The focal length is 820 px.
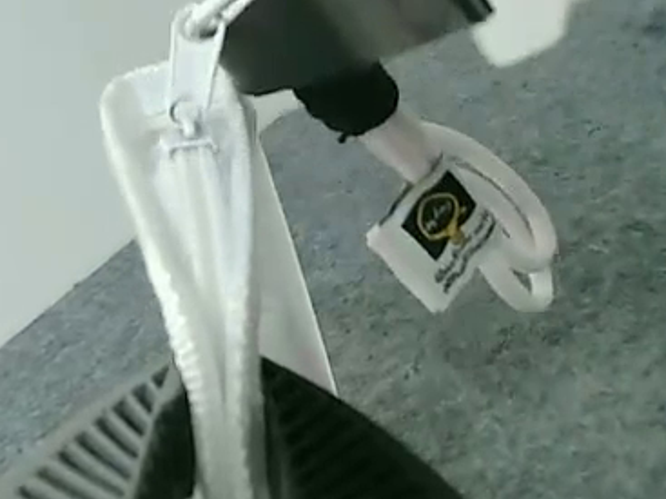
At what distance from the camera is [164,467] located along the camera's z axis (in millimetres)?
105

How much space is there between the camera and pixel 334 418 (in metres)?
0.110

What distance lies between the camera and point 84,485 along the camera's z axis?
0.094 metres

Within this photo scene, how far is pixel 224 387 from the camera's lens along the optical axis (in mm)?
122

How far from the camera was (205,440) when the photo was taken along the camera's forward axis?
0.386ft

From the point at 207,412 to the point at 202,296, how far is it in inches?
0.77

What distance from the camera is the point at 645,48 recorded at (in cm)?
45.3

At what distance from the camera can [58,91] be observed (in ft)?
1.998

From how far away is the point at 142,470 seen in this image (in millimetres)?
98

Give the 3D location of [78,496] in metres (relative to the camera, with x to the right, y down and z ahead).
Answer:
(-0.029, 0.028, 0.092)

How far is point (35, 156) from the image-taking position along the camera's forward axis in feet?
2.036

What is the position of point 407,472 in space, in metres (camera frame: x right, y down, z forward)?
(0.009, 0.027, 0.099)

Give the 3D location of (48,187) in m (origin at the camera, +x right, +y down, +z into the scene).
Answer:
(-0.226, -0.049, 0.638)
